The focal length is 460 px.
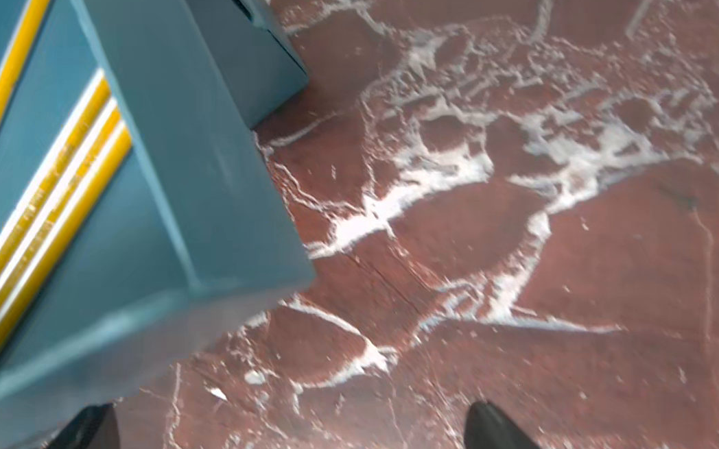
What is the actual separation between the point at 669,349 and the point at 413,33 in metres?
0.19

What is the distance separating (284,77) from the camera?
264mm

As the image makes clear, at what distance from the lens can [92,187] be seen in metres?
0.13

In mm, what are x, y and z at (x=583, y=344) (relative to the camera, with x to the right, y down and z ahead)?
(101, 50, 241)

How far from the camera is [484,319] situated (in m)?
0.25

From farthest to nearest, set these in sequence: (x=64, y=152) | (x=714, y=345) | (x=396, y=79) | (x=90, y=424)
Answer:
(x=396, y=79) > (x=714, y=345) > (x=64, y=152) > (x=90, y=424)

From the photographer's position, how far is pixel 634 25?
9.70 inches

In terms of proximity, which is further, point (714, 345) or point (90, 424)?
point (714, 345)

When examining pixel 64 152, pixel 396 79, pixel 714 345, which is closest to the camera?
pixel 64 152

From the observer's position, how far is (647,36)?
245 millimetres

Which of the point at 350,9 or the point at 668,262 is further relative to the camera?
the point at 350,9

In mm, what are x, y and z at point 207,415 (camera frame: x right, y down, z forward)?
(-95, 108, 286)

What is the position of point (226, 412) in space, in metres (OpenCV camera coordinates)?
(-0.082, 0.104, 0.283)

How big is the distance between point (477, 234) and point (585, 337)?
63 millimetres

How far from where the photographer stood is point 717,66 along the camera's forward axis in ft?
0.78

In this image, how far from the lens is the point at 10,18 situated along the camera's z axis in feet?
0.48

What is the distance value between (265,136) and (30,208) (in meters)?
0.17

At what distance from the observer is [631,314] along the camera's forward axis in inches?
9.35

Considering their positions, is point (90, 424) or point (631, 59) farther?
point (631, 59)

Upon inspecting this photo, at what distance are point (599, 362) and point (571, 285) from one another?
0.107 ft

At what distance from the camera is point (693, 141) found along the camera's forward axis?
0.776 ft

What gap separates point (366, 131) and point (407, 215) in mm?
53

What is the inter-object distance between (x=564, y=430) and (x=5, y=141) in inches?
10.30
